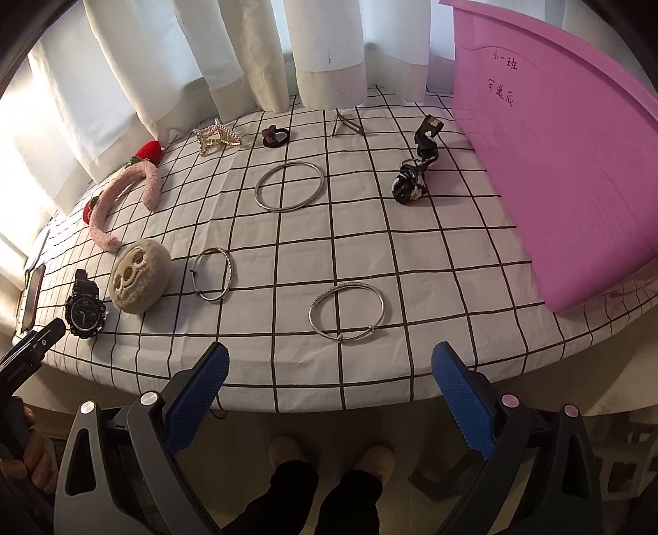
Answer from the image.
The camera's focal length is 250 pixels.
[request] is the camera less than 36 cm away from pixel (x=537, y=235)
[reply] Yes.
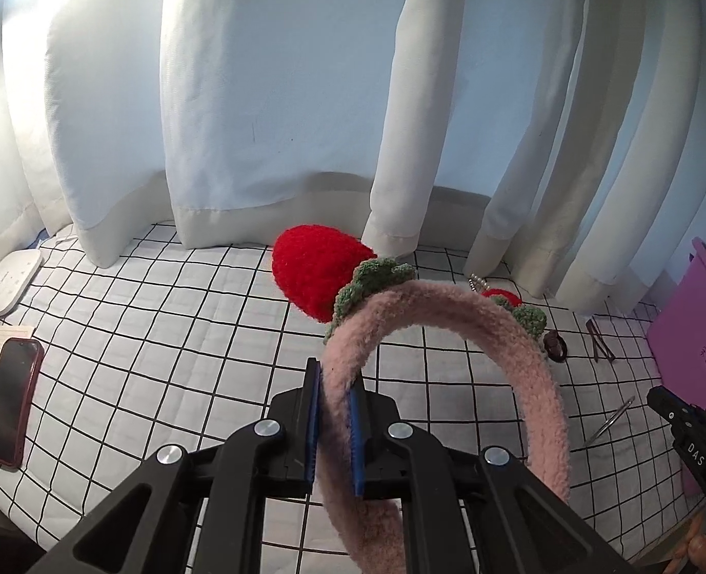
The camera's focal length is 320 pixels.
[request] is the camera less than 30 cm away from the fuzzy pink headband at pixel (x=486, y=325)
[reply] Yes.
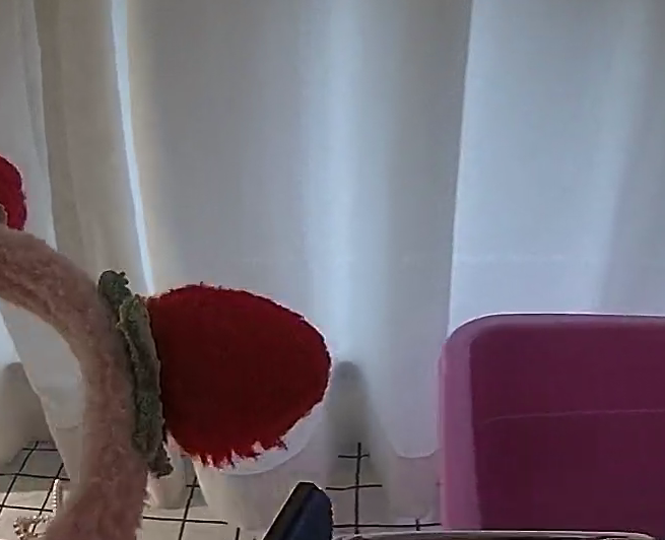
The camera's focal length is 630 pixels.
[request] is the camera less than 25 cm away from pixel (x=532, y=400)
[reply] No.
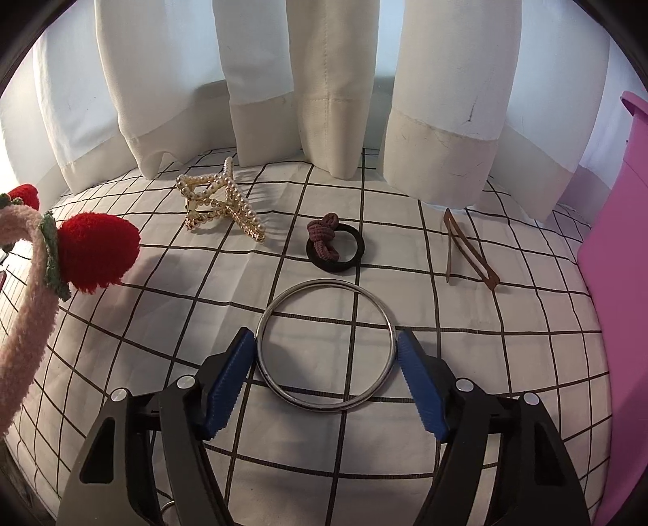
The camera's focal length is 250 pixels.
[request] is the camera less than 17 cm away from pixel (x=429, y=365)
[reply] Yes.
